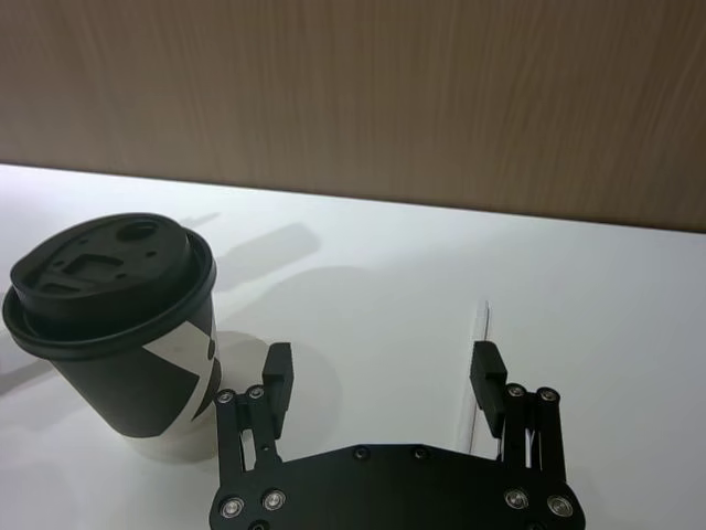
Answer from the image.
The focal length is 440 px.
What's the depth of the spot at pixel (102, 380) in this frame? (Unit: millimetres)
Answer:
Looks like 186 millimetres.
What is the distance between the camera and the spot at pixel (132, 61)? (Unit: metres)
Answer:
0.414 metres.
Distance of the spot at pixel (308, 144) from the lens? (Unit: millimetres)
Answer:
Depth: 425 millimetres.
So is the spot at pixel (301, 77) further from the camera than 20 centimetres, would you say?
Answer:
yes
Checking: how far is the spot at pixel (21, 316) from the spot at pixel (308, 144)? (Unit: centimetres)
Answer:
Just about 29.6 centimetres.
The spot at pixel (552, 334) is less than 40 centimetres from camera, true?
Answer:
yes
